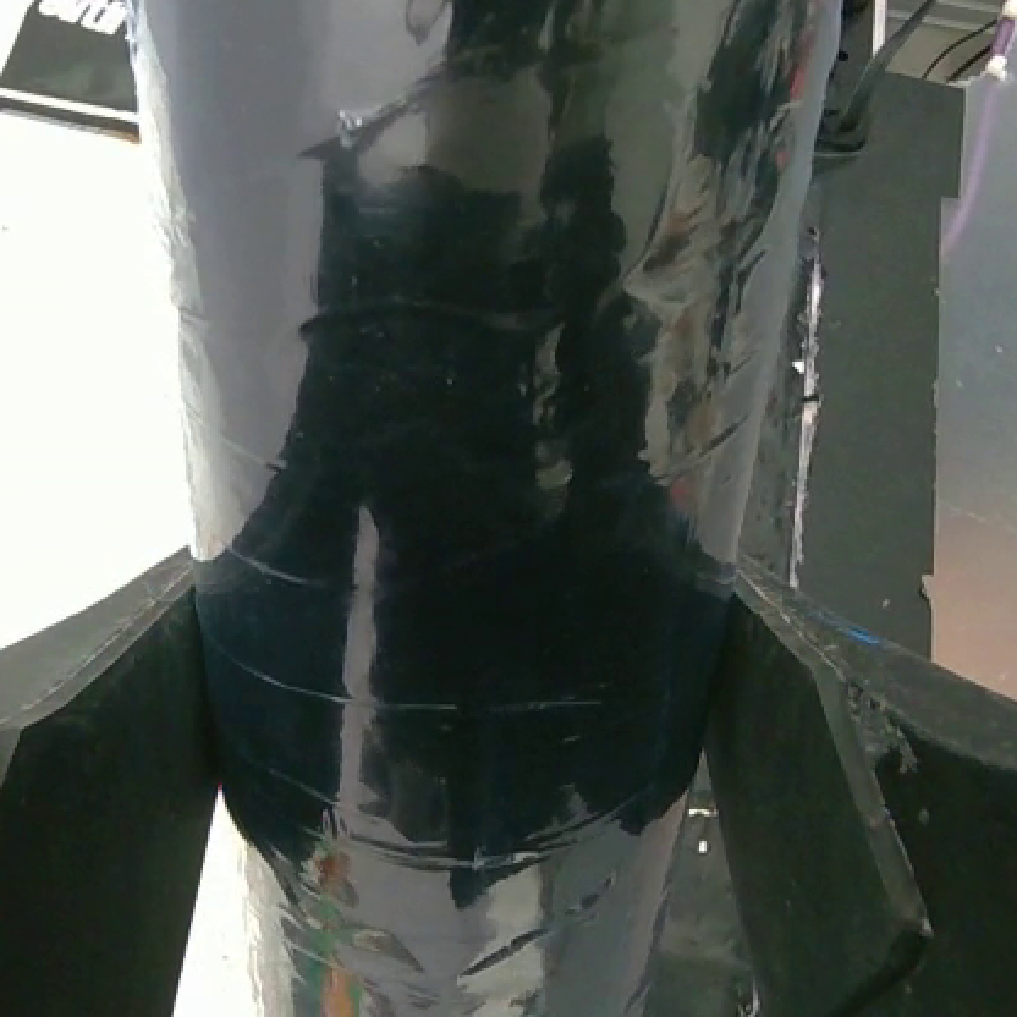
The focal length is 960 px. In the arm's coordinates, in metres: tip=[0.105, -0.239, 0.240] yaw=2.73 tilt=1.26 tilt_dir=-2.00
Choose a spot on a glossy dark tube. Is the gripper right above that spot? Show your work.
Glossy dark tube: at (482, 99)
Going straight down, the gripper lands at: (468, 555)
Offset right in the picture ≈ -0.002 m
Offset up in the picture ≈ 0.008 m
Picture right, in the arm's axes = (cos(yaw), sin(yaw)) = (cos(2.73), sin(2.73)) = (-0.916, 0.400)
Picture up, in the arm's axes = (-sin(yaw), cos(yaw)) = (-0.400, -0.916)
Move = offset right · picture right + offset up · picture up = -0.002 · (-0.916, 0.400) + 0.008 · (-0.400, -0.916) = (-0.001, -0.008) m
New position = tip + move = (0.105, -0.239) + (-0.001, -0.008) = (0.104, -0.247) m
Distance to move = √((-0.001)² + (-0.008)²) = 0.008 m
Lined up (within 0.02 m)? 0.008 < 0.02, so yes
